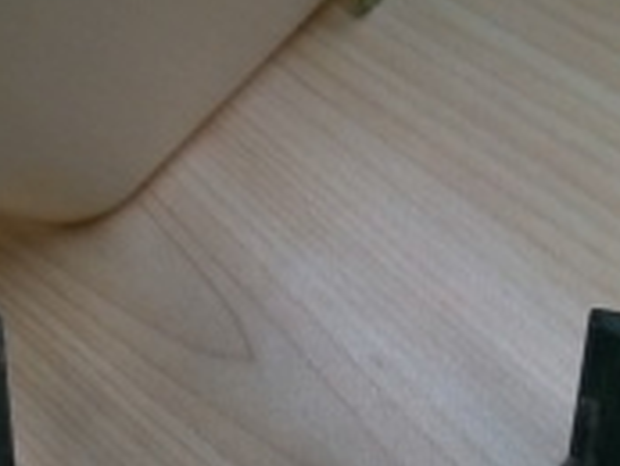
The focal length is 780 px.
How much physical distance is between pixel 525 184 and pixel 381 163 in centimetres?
3.0

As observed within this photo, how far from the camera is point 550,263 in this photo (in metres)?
0.157

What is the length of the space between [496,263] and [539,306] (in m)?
0.011

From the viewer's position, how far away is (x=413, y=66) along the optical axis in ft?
0.578

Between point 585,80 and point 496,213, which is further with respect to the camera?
point 585,80

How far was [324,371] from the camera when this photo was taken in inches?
5.35

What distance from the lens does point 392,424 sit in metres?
0.133

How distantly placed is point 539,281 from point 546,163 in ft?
0.094

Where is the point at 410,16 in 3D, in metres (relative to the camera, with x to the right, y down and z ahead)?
(0.022, -0.048, 0.184)

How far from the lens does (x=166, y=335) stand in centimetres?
13.3

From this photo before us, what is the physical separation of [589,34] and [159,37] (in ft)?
0.375

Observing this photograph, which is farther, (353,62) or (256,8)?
(353,62)

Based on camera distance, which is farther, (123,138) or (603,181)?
(603,181)

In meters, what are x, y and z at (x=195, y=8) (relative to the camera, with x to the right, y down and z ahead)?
(-0.018, -0.035, 0.125)

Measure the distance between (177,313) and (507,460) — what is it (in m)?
0.062

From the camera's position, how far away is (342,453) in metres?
0.129

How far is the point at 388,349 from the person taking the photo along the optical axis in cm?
14.0

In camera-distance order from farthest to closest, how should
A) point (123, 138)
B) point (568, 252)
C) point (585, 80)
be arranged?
1. point (585, 80)
2. point (568, 252)
3. point (123, 138)

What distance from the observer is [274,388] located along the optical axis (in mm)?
132

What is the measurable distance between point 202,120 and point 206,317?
0.142 feet

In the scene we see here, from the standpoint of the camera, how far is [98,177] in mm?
127

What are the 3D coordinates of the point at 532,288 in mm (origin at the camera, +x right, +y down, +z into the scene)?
(42, 11, 153)

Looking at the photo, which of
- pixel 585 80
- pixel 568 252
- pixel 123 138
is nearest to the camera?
pixel 123 138
